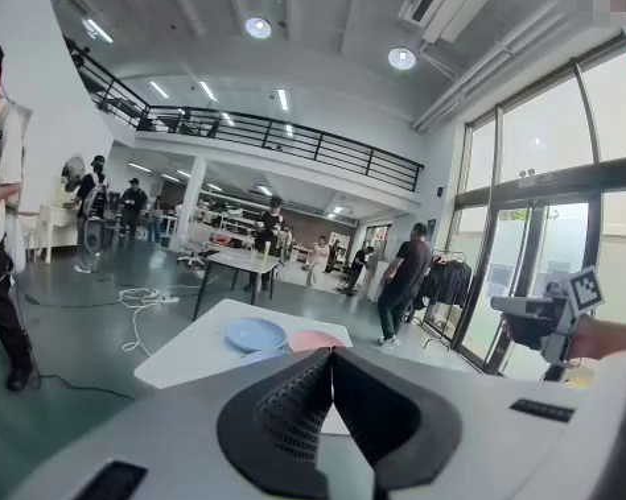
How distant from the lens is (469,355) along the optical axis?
7.411 ft

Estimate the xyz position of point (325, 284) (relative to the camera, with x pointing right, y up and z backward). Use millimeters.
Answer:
(344, -960, -5506)

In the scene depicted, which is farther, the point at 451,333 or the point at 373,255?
the point at 373,255

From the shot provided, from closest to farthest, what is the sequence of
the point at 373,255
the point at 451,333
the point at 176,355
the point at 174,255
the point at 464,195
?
the point at 176,355, the point at 451,333, the point at 464,195, the point at 174,255, the point at 373,255

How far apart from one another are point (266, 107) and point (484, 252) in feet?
25.909

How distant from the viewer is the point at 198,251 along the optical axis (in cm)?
386.9

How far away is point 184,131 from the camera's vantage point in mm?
4697

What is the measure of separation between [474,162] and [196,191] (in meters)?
6.223

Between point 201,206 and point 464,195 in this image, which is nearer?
point 464,195

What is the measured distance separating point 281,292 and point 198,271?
5.606ft

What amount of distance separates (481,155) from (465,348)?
3.625m

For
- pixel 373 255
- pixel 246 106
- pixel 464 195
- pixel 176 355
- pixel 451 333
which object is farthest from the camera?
pixel 246 106

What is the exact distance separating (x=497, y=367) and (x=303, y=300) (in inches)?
129.53

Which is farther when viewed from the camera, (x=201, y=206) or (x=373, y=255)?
(x=373, y=255)

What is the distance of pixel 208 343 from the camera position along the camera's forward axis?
2.139 ft

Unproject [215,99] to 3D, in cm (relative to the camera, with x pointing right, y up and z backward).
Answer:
(-372.9, 563.7, -614.1)

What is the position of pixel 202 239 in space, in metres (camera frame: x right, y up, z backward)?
(-2.322, 0.222, -3.958)

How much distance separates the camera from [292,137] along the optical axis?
15.109 feet

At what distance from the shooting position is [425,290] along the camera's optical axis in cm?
312.9

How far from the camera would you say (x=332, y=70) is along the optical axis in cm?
427.3

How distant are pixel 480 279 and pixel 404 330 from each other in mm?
1557

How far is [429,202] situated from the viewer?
4.005 metres

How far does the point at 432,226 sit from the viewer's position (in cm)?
373.8
